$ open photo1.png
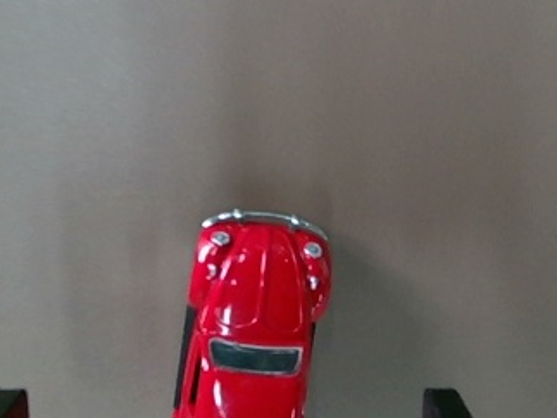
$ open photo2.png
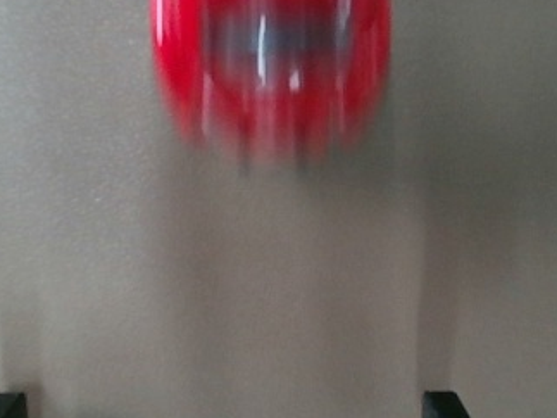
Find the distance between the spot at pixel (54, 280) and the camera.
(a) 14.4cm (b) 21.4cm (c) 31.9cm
(a) 14.4cm
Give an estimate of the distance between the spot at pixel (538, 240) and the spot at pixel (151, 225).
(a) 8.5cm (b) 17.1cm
(a) 8.5cm
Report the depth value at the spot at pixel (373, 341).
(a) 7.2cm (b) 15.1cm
(b) 15.1cm
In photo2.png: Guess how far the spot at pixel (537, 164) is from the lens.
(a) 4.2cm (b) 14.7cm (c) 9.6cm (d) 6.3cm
(b) 14.7cm
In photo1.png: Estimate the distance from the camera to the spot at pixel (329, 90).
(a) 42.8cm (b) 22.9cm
(b) 22.9cm
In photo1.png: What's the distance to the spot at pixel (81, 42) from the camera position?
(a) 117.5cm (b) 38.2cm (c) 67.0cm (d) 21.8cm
(d) 21.8cm
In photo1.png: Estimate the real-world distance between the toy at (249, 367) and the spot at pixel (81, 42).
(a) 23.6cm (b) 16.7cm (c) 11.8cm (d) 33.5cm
(c) 11.8cm
